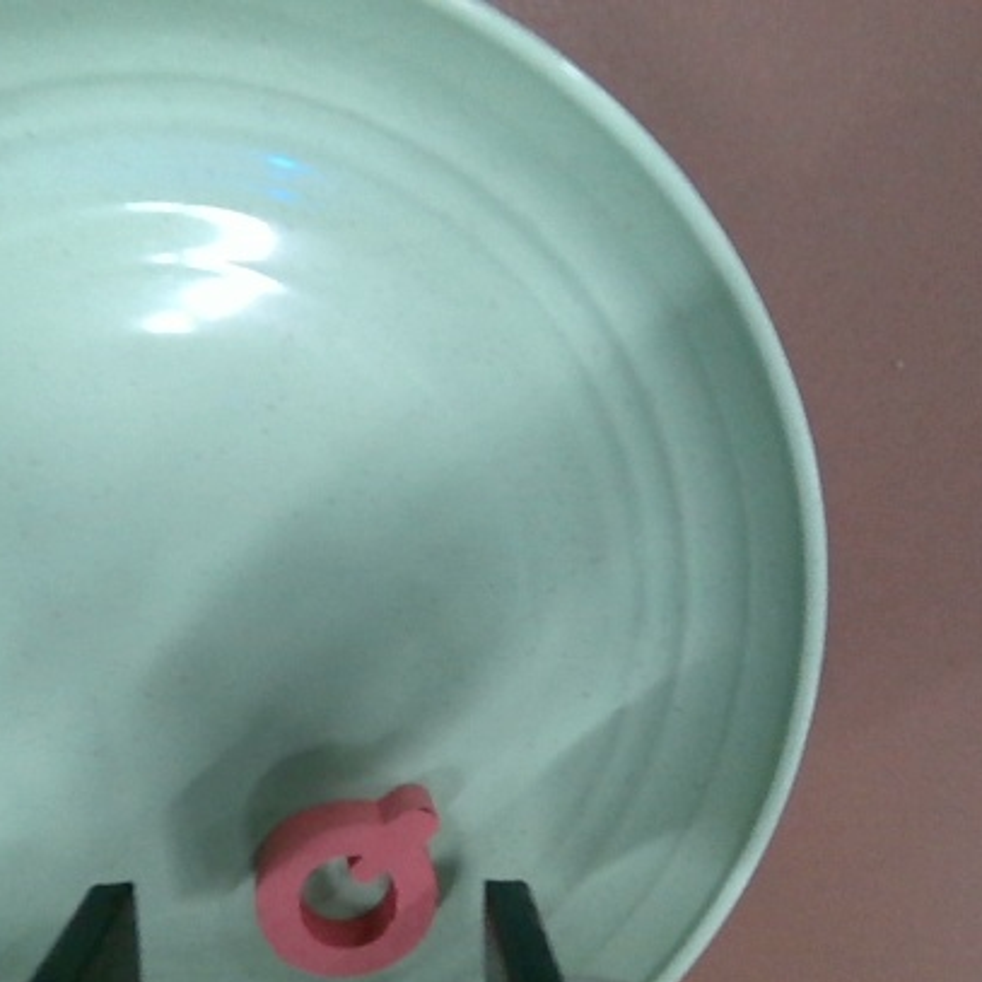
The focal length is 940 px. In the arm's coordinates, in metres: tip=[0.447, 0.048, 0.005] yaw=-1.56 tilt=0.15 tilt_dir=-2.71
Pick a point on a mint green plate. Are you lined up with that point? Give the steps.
Mint green plate: at (162, 423)
Going straight down, the gripper lands at: (308, 916)
Offset right in the image ≈ -0.020 m
Offset up in the image ≈ 0.086 m
Image right, in the arm's axes = (cos(yaw), sin(yaw)) = (cos(-1.56), sin(-1.56)) = (0.011, -1.000)
Image up, in the arm's axes = (-sin(yaw), cos(yaw)) = (1.000, 0.011)
Move = offset right × image right + offset up × image up = -0.020 × (0.011, -1.000) + 0.086 × (1.000, 0.011) = (0.086, 0.021) m
Target = tip + move = (0.447, 0.048) + (0.086, 0.021) = (0.533, 0.069) m
Distance to move = √(0.086² + 0.021²) = 0.089 m
Lined up (within 0.02 m)? 0.089 ≥ 0.02, so no
